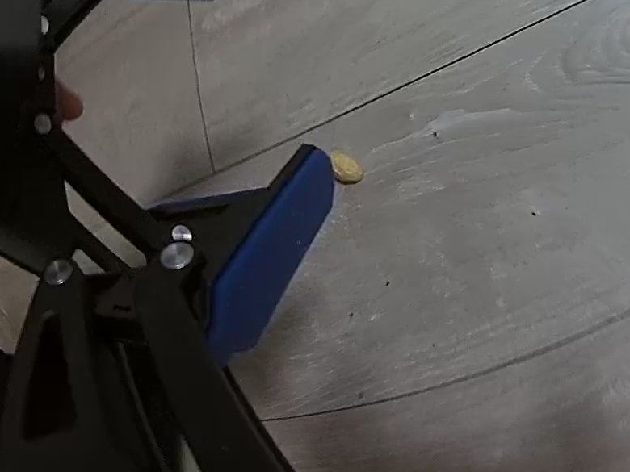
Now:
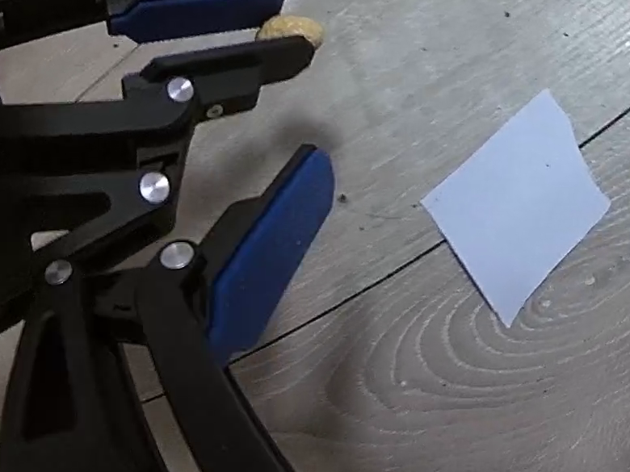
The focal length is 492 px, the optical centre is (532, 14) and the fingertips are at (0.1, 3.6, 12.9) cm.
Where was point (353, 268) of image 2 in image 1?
out of view
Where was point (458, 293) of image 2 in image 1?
[628, 10]
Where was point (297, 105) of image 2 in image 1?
out of view
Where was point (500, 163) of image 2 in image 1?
out of view
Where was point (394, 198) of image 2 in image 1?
out of view
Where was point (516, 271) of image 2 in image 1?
out of view
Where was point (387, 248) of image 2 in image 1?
out of view
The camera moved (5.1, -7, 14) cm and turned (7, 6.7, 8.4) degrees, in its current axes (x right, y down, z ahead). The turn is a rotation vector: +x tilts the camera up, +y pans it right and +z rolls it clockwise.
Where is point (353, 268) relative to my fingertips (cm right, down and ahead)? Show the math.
In image 1: out of view, so can't triangulate
Depth by eye ≈ 15.5 cm
Right of the camera ≈ -6.6 cm
Down from the camera ≈ 9.4 cm
Offset = (right, down, depth) − fingertips = (-6.6, 9.4, 15.5) − (0.1, 3.6, 12.9) = (-6.7, 5.8, 2.6) cm
Between the fingers? no
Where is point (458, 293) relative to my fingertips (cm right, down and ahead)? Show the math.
In image 1: (628, 10)
Lens distortion: too large to triangulate
Depth by eye ≈ 15.1 cm
Right of the camera ≈ -2.6 cm
Down from the camera ≈ 9.8 cm
Offset = (right, down, depth) − fingertips = (-2.6, 9.8, 15.1) − (0.1, 3.6, 12.9) = (-2.7, 6.2, 2.2) cm
Between the fingers? no
